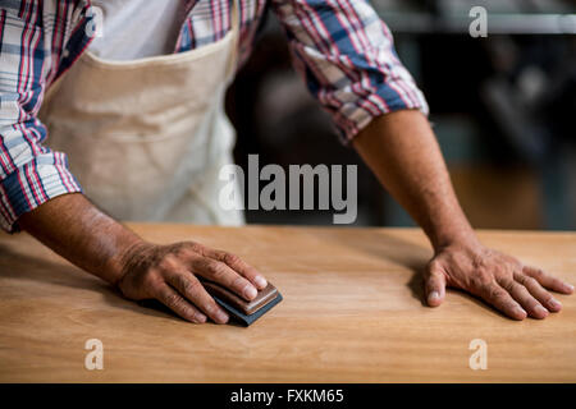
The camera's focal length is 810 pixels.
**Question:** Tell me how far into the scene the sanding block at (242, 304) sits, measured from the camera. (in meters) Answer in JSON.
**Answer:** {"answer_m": 0.911}

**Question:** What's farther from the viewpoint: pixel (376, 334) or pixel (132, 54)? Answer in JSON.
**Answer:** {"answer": "pixel (132, 54)"}

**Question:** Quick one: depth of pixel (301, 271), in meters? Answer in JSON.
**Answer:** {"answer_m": 1.035}

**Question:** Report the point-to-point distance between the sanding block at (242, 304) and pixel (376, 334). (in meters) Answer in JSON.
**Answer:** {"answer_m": 0.154}

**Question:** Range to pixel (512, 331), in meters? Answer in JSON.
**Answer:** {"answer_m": 0.922}

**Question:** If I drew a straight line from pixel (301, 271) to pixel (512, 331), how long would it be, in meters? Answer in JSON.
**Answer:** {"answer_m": 0.270}

